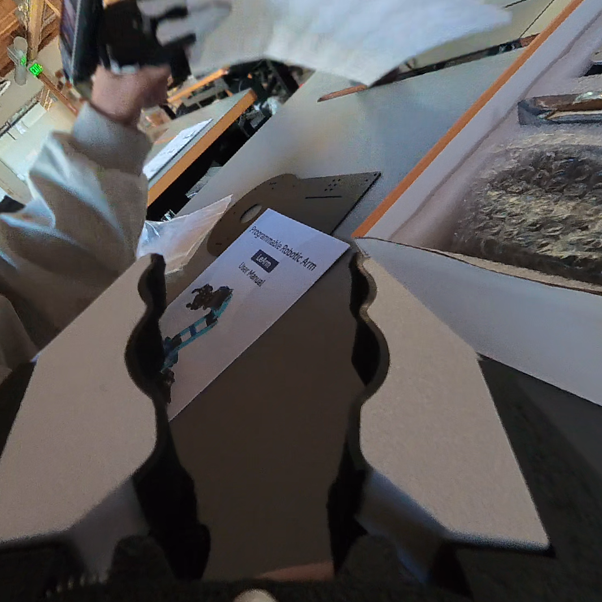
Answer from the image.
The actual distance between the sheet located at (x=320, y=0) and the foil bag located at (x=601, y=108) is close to 349 mm.
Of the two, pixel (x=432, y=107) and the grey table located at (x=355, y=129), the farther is the grey table located at (x=355, y=129).
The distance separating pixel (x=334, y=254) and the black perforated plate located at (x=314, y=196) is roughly 144 mm.
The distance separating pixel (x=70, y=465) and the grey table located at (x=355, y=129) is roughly 622 mm.
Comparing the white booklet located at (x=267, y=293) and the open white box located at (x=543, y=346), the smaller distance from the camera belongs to the open white box.
